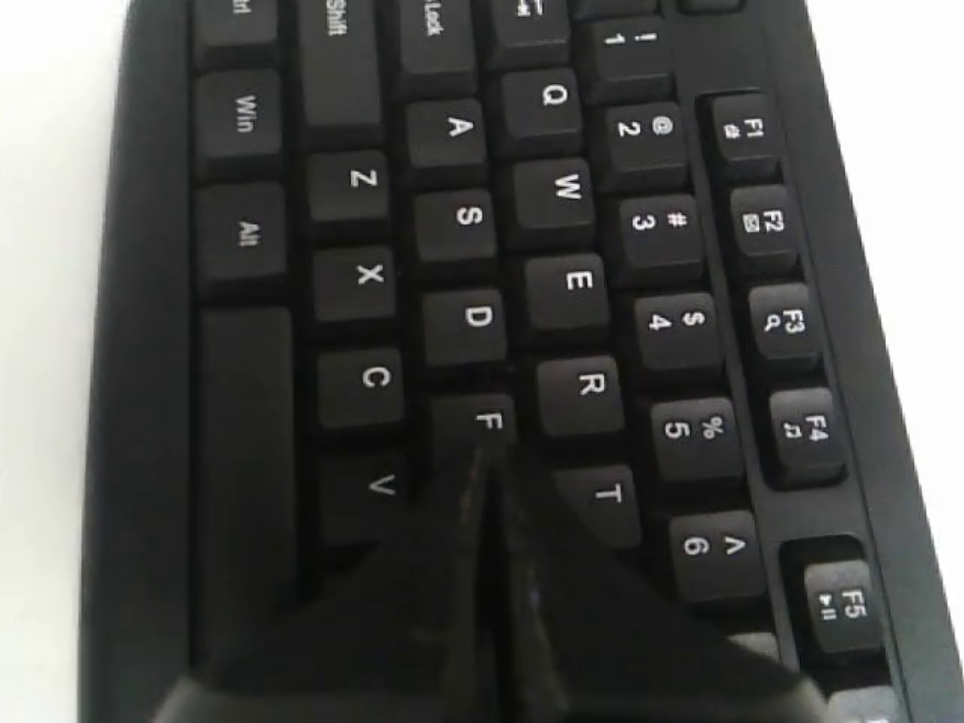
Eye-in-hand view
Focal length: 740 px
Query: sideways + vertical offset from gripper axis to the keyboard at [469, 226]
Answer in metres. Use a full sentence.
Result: The in-plane displacement from the gripper axis to the keyboard at [469, 226] amounts to 0.003 m left and 0.044 m up.
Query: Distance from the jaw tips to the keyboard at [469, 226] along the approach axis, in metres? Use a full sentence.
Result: Along the tool axis, the keyboard at [469, 226] sits beyond the tool tip by 0.034 m.
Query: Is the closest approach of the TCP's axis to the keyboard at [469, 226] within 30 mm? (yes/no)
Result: No.
